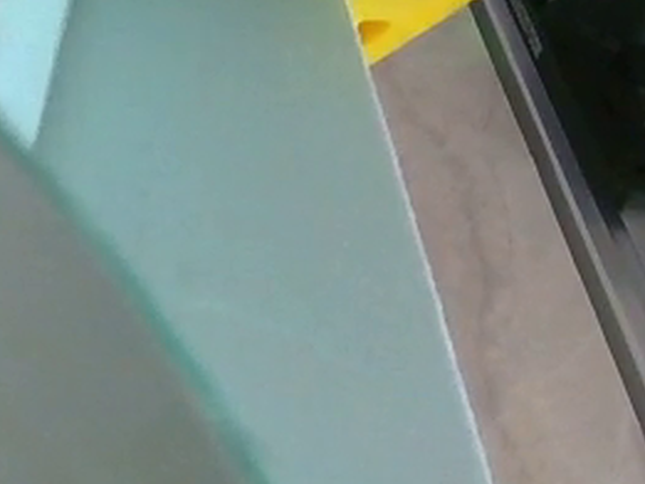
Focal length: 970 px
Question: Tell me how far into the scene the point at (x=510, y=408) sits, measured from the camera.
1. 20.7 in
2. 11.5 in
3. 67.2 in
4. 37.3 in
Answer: 2

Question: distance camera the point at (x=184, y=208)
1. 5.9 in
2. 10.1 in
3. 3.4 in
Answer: 3

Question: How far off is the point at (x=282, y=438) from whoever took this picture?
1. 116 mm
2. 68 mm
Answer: 2

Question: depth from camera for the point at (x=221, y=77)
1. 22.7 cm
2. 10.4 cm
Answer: 2

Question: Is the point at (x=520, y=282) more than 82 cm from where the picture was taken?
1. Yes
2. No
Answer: 2

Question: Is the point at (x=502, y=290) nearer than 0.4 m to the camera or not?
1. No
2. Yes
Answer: 2

